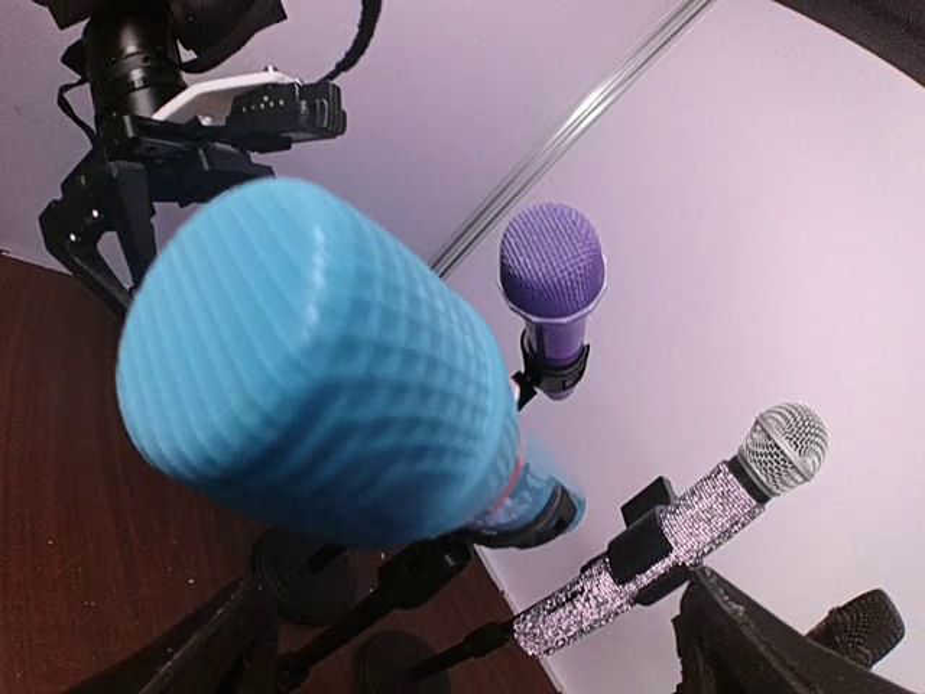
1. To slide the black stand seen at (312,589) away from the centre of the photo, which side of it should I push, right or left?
Right
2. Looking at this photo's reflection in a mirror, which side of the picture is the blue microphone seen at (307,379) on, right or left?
Right
